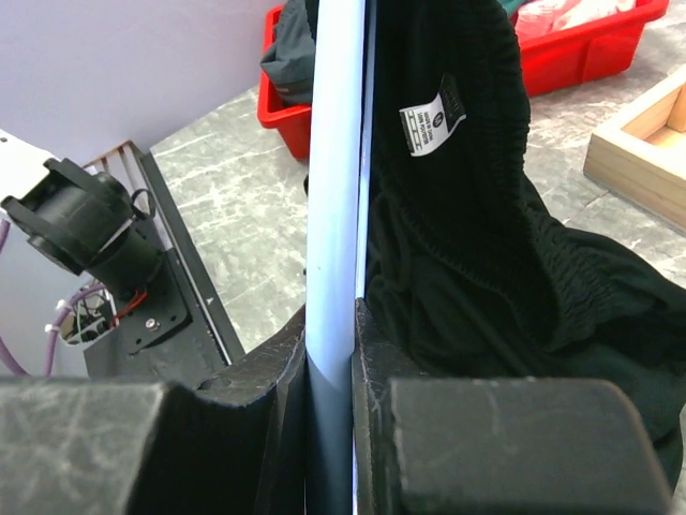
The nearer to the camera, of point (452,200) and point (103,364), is point (452,200).
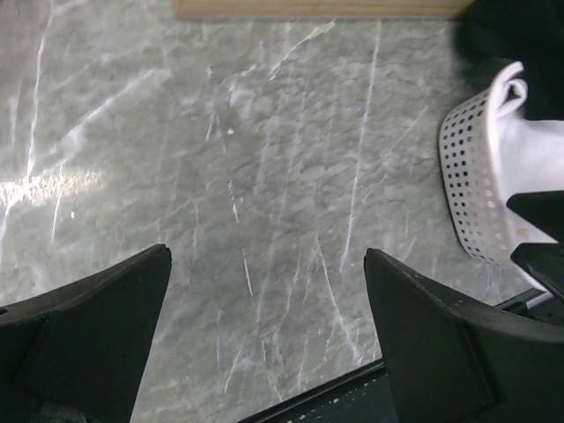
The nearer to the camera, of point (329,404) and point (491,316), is point (491,316).
